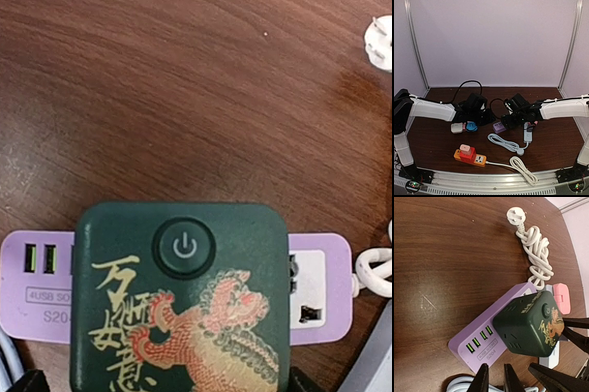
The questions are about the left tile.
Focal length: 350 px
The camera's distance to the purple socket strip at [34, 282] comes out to 13.5 cm.
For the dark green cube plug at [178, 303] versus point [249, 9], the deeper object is point [249, 9].
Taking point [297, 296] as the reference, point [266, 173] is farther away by 4.4 cm.
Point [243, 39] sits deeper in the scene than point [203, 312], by 12.8 cm.
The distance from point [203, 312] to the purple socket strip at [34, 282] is 9.0 cm.
